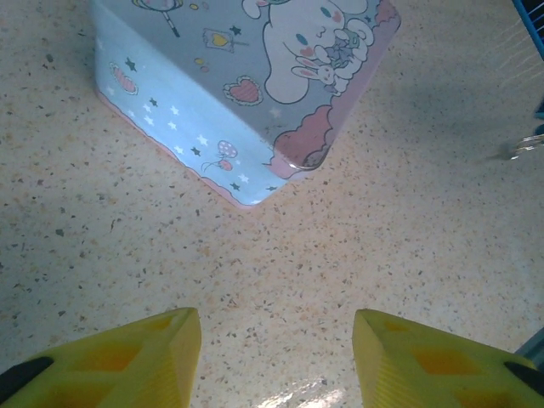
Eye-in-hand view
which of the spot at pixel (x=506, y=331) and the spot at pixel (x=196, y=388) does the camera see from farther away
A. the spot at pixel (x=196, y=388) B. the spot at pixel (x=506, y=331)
B
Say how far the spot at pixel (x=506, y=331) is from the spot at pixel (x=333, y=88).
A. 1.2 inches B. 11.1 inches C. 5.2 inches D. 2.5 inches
B
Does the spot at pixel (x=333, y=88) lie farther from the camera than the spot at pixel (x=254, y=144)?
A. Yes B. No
A
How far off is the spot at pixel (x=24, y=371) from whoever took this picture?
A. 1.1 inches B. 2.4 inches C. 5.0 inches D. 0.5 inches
B
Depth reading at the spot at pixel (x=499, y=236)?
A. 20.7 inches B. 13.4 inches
B
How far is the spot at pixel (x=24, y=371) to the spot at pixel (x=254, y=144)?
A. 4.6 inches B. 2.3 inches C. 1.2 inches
A
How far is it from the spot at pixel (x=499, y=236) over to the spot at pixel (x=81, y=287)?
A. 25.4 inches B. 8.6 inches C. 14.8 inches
C
